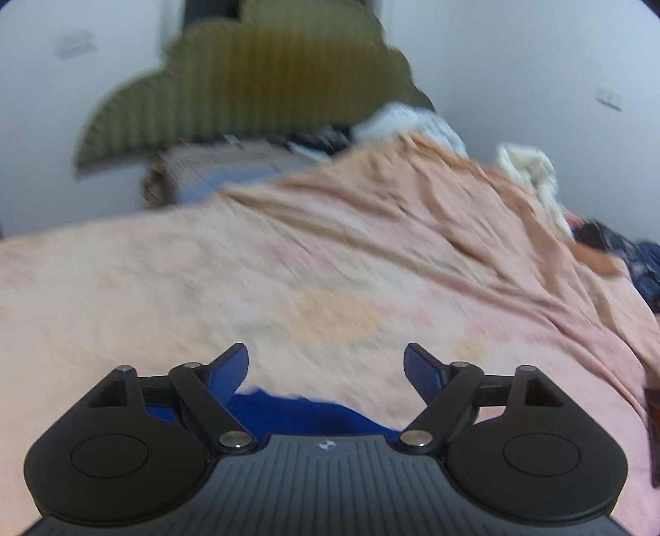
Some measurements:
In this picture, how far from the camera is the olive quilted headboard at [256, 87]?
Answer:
1171 mm
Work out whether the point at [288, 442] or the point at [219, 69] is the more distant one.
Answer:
The point at [219, 69]
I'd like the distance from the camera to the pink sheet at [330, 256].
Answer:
436 mm
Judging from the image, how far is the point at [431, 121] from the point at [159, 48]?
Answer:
1096 mm
